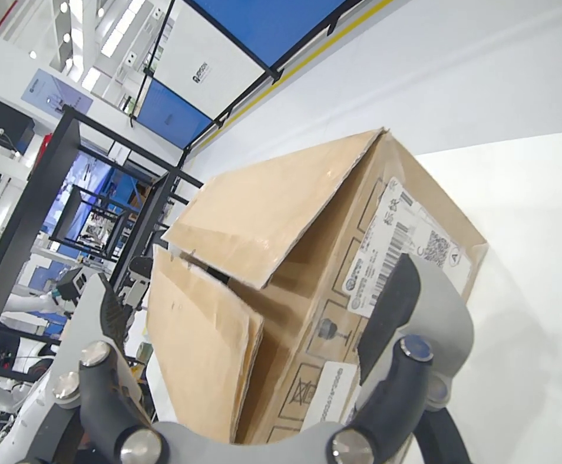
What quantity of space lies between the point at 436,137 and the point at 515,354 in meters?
1.181

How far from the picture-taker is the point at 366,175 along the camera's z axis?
0.165 meters

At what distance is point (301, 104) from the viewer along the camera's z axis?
7.585 feet

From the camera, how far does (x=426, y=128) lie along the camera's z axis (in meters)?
1.248

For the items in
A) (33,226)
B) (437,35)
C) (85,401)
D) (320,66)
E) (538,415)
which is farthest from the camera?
(320,66)

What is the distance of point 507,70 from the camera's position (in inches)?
41.57

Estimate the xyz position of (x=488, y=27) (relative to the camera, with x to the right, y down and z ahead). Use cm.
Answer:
(87.2, -85.8, 119.7)

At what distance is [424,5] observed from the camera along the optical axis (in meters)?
1.593

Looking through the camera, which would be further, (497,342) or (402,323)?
(497,342)

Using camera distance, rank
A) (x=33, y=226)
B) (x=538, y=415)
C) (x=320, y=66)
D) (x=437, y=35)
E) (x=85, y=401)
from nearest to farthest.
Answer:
(x=85, y=401) → (x=538, y=415) → (x=33, y=226) → (x=437, y=35) → (x=320, y=66)

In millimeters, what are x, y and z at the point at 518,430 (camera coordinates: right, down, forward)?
(161, 133, 185)

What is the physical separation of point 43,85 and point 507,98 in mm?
3975

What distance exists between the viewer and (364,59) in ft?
6.071

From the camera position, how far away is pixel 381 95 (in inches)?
61.83

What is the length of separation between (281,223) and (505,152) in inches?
9.72

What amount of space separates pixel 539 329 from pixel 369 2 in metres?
2.655

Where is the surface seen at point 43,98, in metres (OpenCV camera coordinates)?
(-2.567, -1.446, 2.858)

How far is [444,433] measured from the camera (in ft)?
0.249

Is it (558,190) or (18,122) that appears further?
(18,122)

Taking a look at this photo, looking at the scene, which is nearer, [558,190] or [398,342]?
[398,342]

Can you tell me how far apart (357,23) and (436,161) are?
7.691ft

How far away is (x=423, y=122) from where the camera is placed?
1.276 metres

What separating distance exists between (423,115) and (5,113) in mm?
3997
